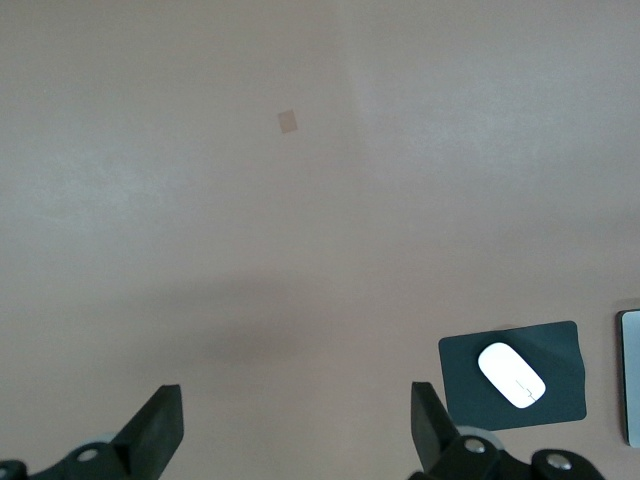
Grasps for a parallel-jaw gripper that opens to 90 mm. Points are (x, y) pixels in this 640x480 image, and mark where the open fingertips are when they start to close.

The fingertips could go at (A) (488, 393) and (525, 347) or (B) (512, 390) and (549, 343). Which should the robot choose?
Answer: A

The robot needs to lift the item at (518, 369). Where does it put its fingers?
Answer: [[488, 388], [528, 355]]

